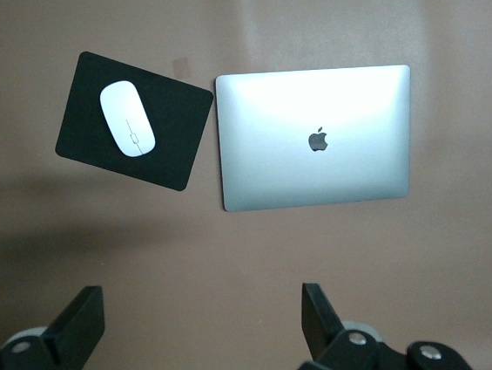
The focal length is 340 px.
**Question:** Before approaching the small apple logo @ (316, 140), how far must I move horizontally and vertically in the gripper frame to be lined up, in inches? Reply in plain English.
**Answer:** To line the gripper up with the small apple logo @ (316, 140) in its own frame, it should move 5.9 inches right and 2.6 inches up.

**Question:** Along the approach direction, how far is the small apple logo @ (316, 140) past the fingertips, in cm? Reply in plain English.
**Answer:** The along-axis distance from the fingertips to the small apple logo @ (316, 140) works out to 36.9 centimeters.

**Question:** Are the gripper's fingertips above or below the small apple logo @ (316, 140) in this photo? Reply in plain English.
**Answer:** The gripper's fingertips appear below the small apple logo @ (316, 140) in the photo.

